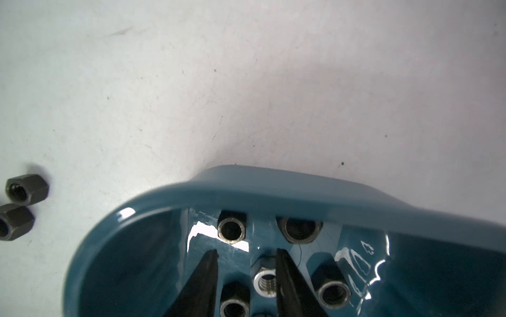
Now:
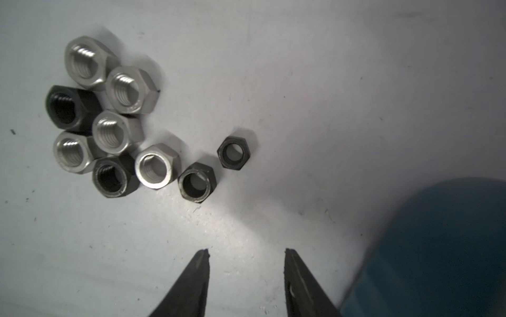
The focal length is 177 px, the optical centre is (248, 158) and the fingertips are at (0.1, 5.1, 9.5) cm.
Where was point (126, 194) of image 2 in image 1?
out of view
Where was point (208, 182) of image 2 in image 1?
out of view
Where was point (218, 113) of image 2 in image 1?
[8, 157]
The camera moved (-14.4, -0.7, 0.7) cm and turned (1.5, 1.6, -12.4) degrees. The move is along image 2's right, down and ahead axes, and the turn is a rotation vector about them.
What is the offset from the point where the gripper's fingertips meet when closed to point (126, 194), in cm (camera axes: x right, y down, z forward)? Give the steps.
Same point in image 1: out of view, so can't triangulate
Depth ≈ 11.1 cm
Right of the camera ≈ -7.7 cm
Down from the camera ≈ 2.1 cm
Offset = (right, down, depth) − fingertips = (-7.7, 2.1, 11.1) − (0.1, 5.1, 9.5) = (-7.8, -3.0, 1.6) cm
Between the fingers? no
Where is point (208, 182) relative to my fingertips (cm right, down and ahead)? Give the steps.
Same point in image 1: out of view, so can't triangulate
Depth ≈ 10.6 cm
Right of the camera = (x − centre x) × depth ÷ focal length = (208 − 248) × 10.6 ÷ 177 = -2.4 cm
Down from the camera = (y − centre y) × depth ÷ focal length = (182 − 158) × 10.6 ÷ 177 = 1.4 cm
Offset = (right, down, depth) − fingertips = (-2.4, 1.4, 10.6) − (0.1, 5.1, 9.5) = (-2.5, -3.7, 1.1) cm
Between the fingers? no
